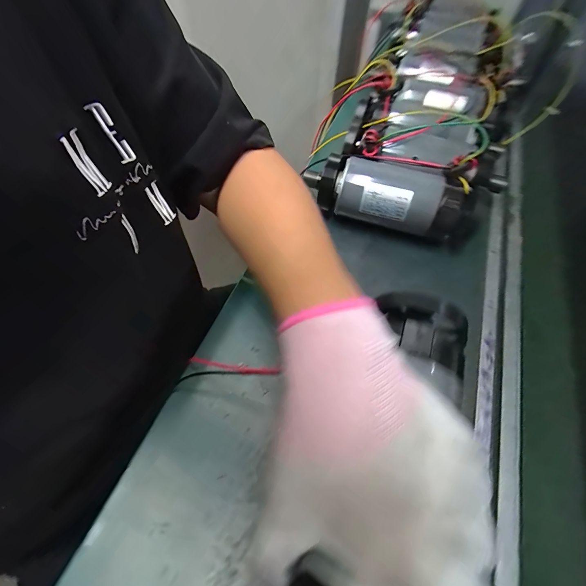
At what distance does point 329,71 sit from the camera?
98.7cm

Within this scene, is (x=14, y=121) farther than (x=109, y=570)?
No

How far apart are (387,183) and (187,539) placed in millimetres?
431

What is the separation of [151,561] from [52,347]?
191 millimetres

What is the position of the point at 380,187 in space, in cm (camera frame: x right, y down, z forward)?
(11.3, -13.6, 39.6)

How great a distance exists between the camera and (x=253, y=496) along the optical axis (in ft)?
0.898

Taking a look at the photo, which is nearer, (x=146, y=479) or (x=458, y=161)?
(x=146, y=479)

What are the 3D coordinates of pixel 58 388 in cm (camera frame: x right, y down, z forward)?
(-18.0, 7.3, 23.6)

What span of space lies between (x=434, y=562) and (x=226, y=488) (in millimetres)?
208

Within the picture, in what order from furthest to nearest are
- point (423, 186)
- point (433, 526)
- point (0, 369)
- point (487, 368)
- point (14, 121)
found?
point (423, 186)
point (487, 368)
point (0, 369)
point (14, 121)
point (433, 526)

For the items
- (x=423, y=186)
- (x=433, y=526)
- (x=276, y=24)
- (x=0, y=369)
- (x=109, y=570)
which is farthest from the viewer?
(x=276, y=24)

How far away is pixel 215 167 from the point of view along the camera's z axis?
26.4cm

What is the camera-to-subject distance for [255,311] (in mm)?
349

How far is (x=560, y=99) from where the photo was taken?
638 millimetres

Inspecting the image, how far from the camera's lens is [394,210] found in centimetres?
39.4

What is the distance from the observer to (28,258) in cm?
23.1

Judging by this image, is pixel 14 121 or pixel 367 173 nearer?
pixel 14 121

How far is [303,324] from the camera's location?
153 mm

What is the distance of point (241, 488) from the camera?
278 millimetres

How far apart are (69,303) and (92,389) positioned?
2.80 inches

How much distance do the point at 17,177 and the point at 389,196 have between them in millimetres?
365

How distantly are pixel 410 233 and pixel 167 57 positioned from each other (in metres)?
0.337

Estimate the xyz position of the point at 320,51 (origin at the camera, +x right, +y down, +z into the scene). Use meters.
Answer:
(0.086, -0.758, 0.961)
